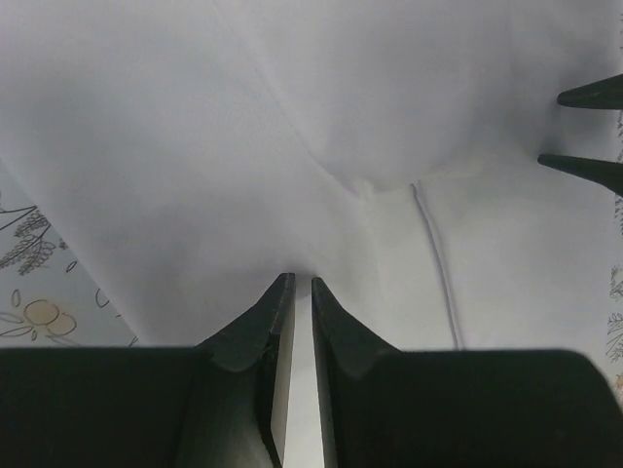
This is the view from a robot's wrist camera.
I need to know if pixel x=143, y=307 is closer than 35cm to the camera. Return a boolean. true
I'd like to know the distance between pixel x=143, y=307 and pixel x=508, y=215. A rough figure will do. 17cm
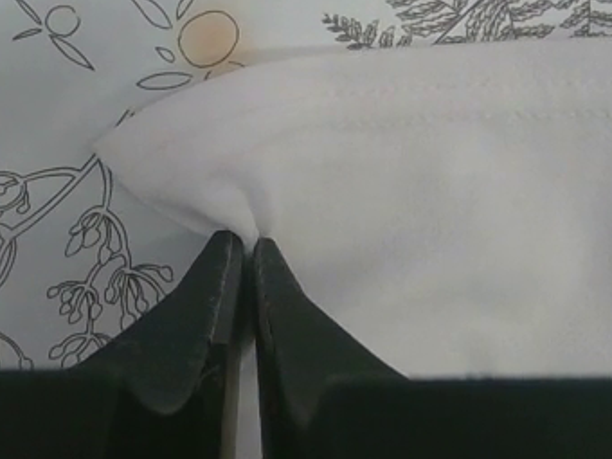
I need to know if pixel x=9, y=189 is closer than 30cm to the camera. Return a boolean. true
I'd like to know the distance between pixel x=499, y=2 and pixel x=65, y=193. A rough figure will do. 10cm
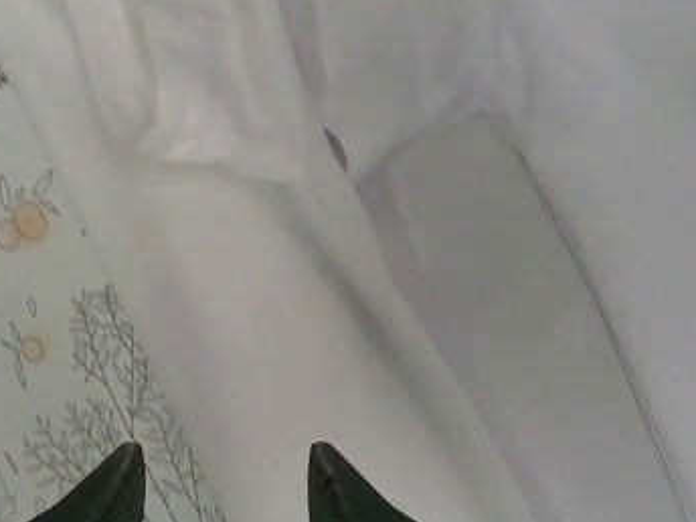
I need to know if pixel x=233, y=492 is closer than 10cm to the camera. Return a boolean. false
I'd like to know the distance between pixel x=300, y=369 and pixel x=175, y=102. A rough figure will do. 9cm
